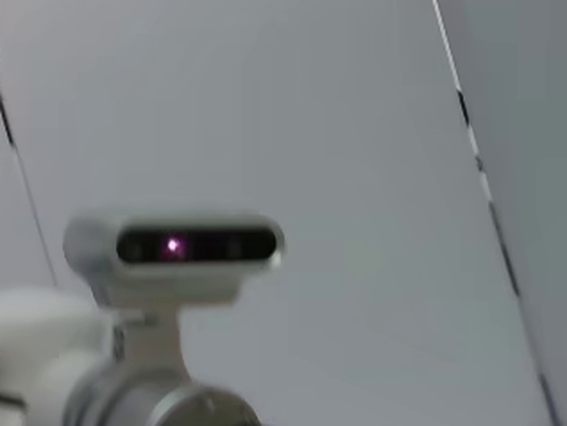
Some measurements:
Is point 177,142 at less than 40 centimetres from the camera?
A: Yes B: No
B
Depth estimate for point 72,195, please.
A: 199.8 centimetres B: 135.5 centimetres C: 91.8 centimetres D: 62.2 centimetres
C
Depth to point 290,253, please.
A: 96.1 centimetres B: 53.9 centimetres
A
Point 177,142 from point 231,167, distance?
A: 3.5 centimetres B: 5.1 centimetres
B
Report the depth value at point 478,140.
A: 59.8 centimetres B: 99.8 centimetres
B
